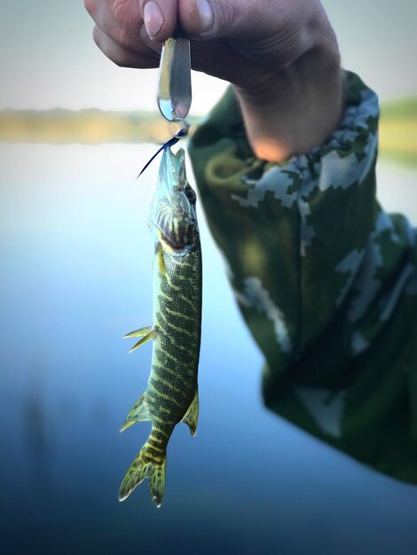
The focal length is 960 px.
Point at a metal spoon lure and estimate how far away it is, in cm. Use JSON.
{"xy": [175, 78], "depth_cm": 46.7}
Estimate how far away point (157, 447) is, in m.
0.53
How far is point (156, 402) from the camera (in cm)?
53.3
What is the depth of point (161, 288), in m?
0.52
